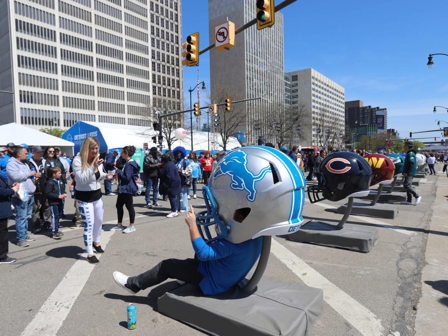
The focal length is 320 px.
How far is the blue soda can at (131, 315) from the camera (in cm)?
313.3
